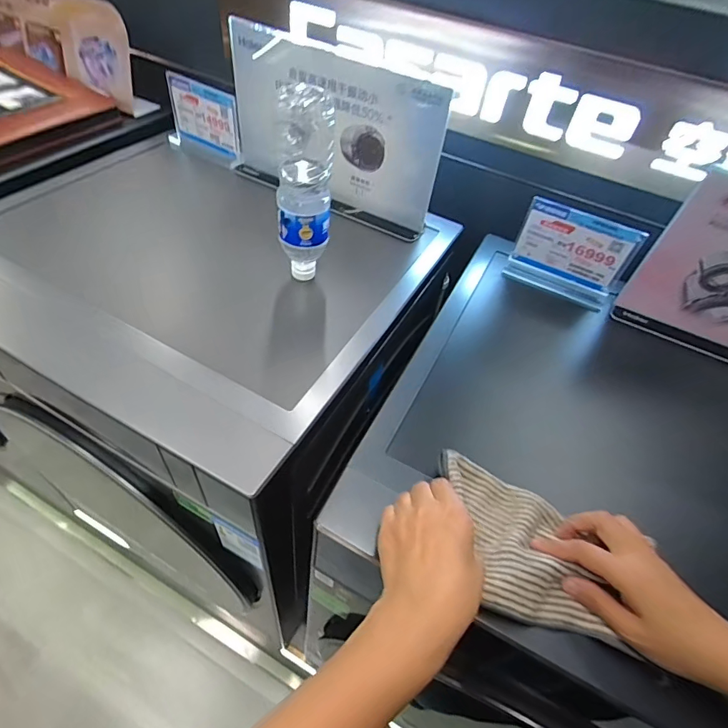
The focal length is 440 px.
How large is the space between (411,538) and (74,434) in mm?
454

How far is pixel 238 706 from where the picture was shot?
3.749 feet

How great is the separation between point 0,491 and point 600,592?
187.2 cm

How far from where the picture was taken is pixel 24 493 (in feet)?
4.950

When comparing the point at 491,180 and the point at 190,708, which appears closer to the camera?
the point at 491,180

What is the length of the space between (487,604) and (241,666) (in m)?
1.165

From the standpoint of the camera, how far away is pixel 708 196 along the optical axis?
1.648 ft

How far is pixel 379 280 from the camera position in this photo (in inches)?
29.76

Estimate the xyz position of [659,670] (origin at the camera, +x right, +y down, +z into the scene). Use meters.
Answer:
(0.217, 0.225, 0.326)

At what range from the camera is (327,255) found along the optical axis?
0.749 m

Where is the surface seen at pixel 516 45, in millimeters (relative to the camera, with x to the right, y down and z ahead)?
(221, -461, 643)

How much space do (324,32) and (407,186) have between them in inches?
13.32

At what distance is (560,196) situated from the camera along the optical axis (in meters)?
0.763

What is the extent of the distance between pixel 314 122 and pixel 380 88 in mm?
181

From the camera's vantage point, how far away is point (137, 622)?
4.101ft

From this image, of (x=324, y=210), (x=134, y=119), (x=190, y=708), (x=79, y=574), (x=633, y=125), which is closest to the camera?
(x=324, y=210)

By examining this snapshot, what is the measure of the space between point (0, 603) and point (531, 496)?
5.152ft

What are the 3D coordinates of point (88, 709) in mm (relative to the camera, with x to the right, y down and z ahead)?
(-710, 892, 1145)

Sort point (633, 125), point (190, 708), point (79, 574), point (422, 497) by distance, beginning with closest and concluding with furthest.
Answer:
point (422, 497), point (633, 125), point (190, 708), point (79, 574)

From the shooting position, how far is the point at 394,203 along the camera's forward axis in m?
0.702

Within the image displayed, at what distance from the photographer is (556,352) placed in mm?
742

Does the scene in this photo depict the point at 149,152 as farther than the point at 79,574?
No

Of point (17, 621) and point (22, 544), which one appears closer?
point (17, 621)
